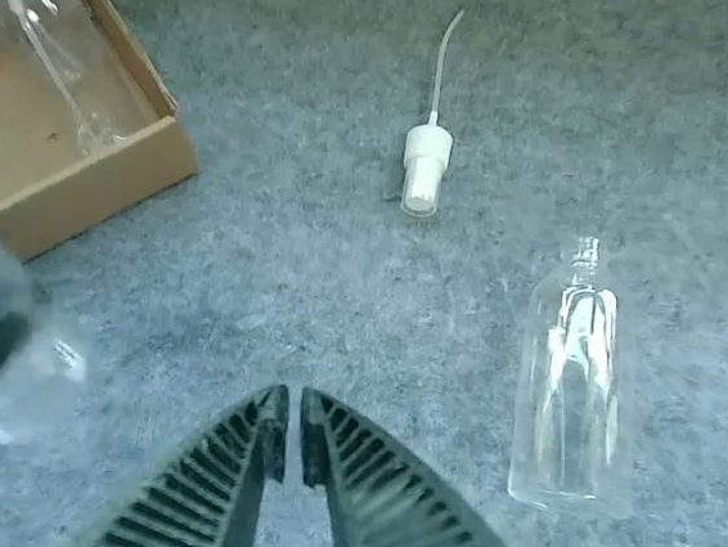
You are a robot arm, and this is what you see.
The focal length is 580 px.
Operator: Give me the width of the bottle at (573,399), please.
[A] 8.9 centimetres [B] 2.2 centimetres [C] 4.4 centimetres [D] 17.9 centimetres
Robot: C
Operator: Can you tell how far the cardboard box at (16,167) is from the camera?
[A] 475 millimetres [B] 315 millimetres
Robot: B
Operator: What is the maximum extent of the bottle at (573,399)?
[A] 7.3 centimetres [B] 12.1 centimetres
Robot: B
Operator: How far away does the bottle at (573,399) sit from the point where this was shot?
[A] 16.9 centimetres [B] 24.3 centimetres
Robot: B
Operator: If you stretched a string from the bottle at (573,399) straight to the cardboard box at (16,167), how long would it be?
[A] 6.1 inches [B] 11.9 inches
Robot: B
